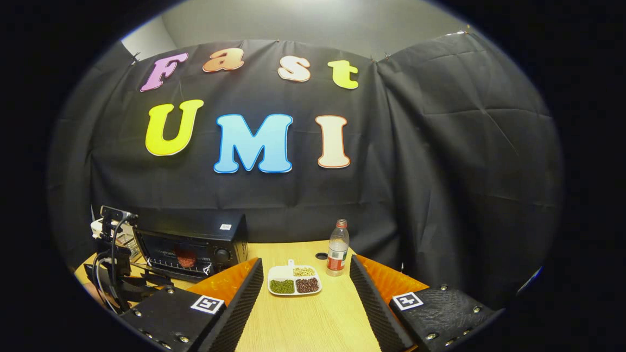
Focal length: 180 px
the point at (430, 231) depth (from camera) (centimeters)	67.9
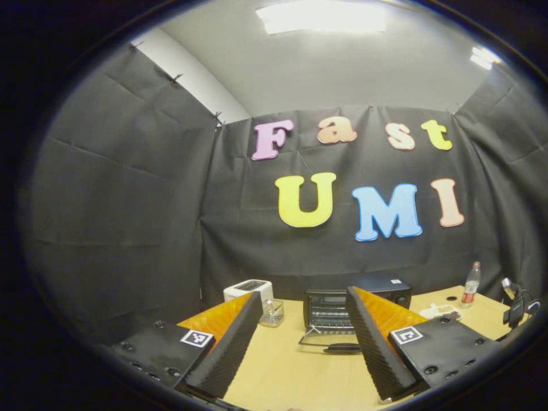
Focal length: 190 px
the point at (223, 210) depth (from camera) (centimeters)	112.4
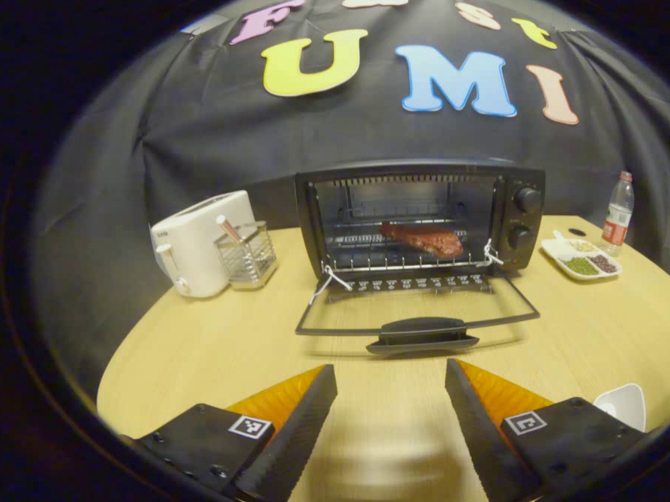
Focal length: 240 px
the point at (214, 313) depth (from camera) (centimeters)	39.4
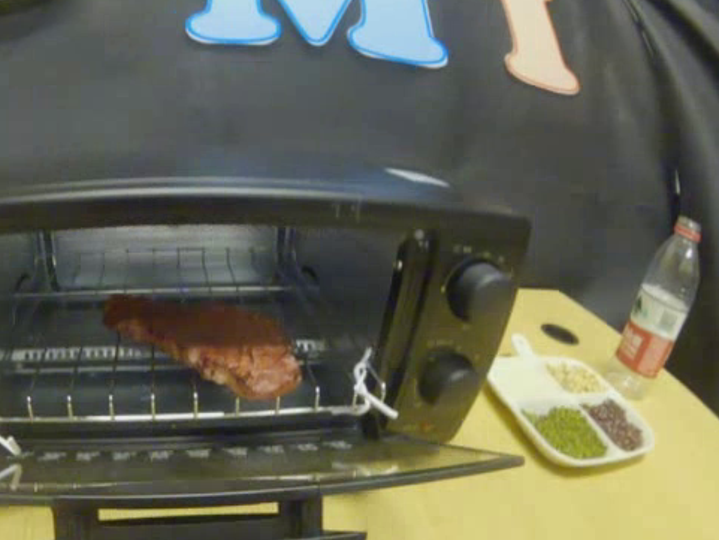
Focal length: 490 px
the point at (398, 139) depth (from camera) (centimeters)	65.9
